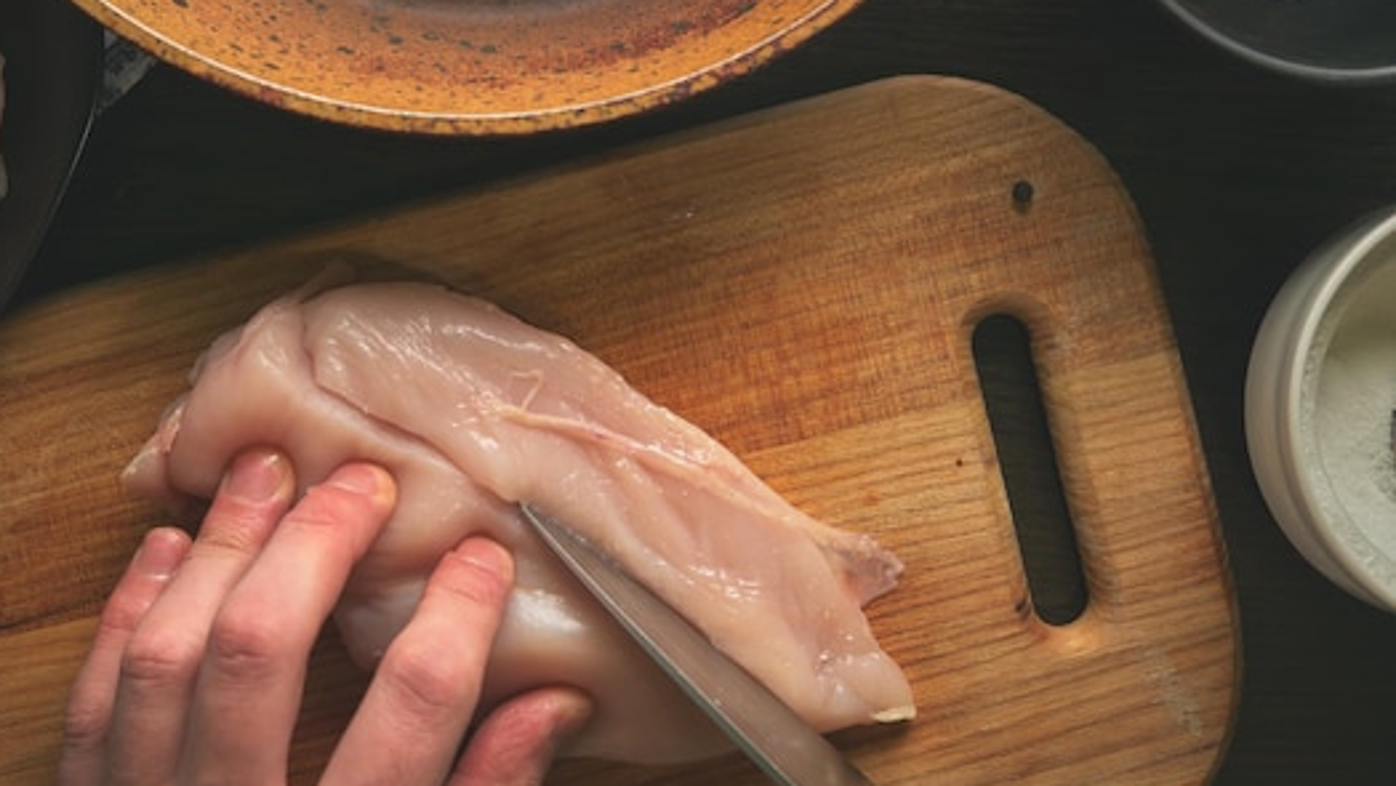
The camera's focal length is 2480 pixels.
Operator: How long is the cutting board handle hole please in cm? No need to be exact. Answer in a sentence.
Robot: The span of the cutting board handle hole along its longest direction is 8 cm.
